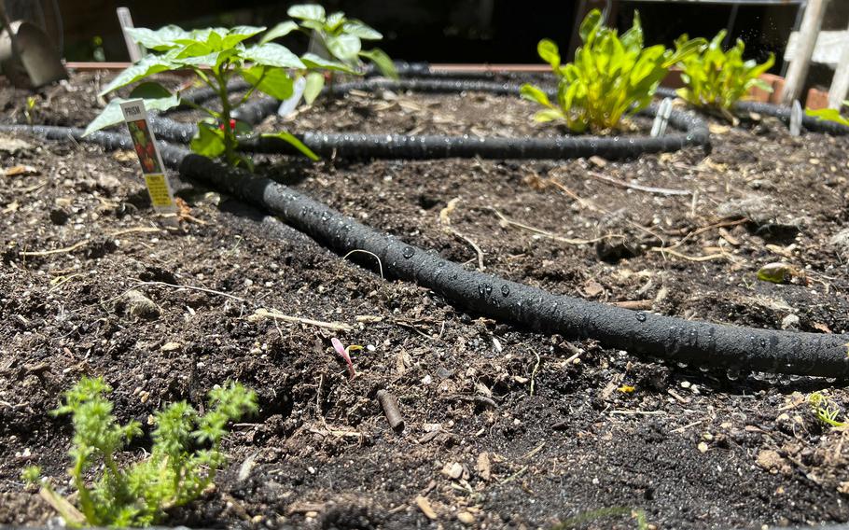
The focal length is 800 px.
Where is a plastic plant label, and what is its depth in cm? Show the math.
Location: (148, 156)
Edge pixels: (131, 100), (167, 212)
Size in pixels = √((167 − 131)² + (212 − 100)²) = 118 px
Actual size ≈ 7.5 cm
Depth = focal length × actual size / size in pixels = 800 × 7.5 / 118 = 50.8 cm
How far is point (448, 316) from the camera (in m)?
0.464
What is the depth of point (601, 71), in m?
0.688
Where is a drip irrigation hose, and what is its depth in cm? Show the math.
Location: (450, 143)
Edge pixels: (151, 120), (707, 139)
Size in pixels = √((707 − 151)² + (139 − 120)²) = 556 px
Actual size ≈ 46.5 cm
Depth = focal length × actual size / size in pixels = 800 × 46.5 / 556 = 66.9 cm
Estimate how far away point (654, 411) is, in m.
0.416
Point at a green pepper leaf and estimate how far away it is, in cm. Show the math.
Location: (141, 91)
Edge pixels: (83, 132), (170, 92)
Size in pixels = √((170 − 83)² + (132 − 92)²) = 96 px
Actual size ≈ 6.3 cm
Depth = focal length × actual size / size in pixels = 800 × 6.3 / 96 = 52.5 cm
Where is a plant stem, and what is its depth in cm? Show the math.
Location: (226, 117)
Edge pixels: (222, 65), (232, 165)
Size in pixels = √((232 − 222)² + (165 − 65)²) = 100 px
Actual size ≈ 7.3 cm
Depth = focal length × actual size / size in pixels = 800 × 7.3 / 100 = 58.4 cm
